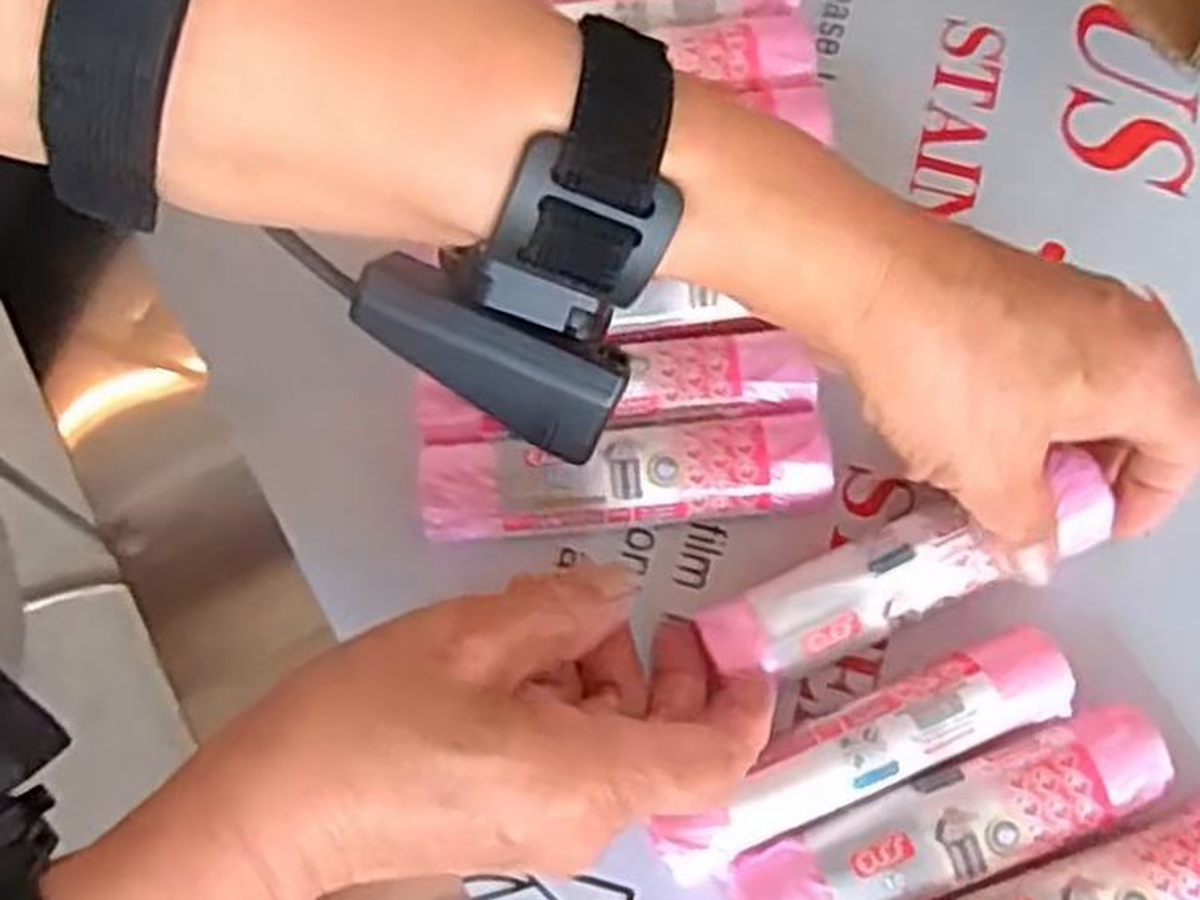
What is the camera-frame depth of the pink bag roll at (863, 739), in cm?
32.3
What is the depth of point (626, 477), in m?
0.34
